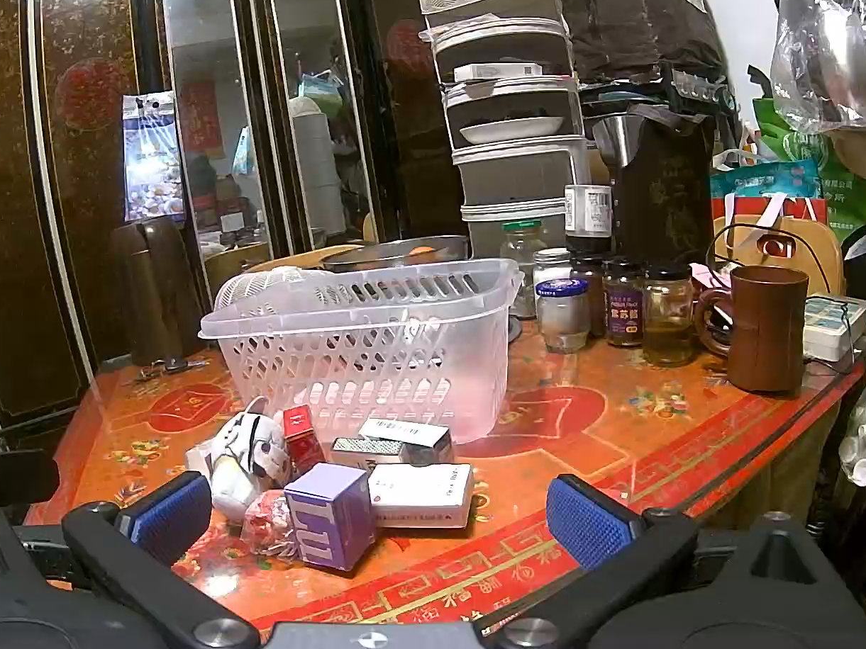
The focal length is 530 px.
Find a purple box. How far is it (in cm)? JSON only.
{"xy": [329, 500], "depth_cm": 29.3}
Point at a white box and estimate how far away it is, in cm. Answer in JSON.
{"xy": [408, 497], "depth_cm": 33.2}
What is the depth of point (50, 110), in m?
1.089
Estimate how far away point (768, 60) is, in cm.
91.2
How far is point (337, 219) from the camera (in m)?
1.526
